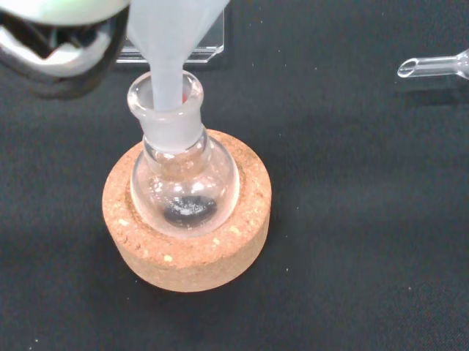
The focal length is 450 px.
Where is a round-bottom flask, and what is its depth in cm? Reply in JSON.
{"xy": [185, 180], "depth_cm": 19.7}
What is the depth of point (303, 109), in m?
0.286
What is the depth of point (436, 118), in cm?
28.0
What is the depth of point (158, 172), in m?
0.196
